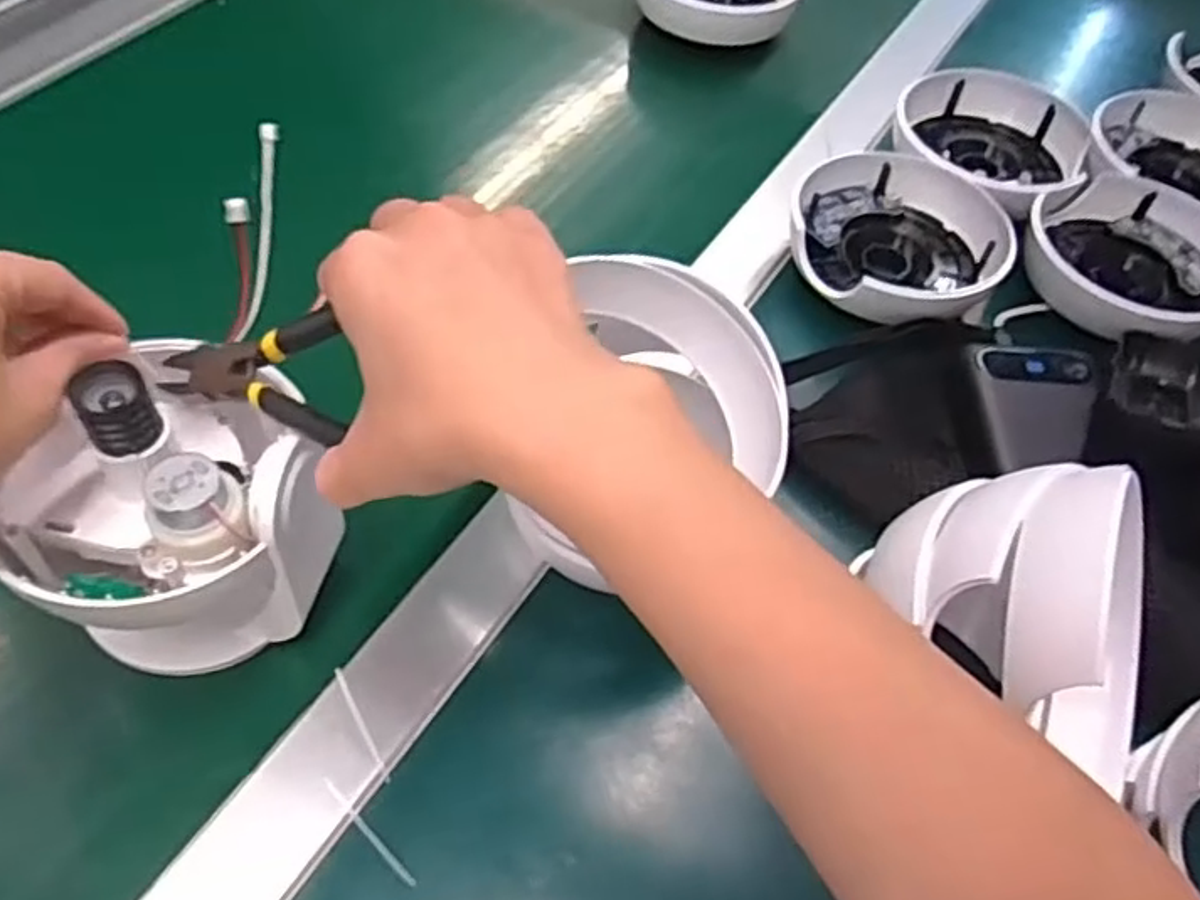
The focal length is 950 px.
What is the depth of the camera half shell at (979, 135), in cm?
56.5
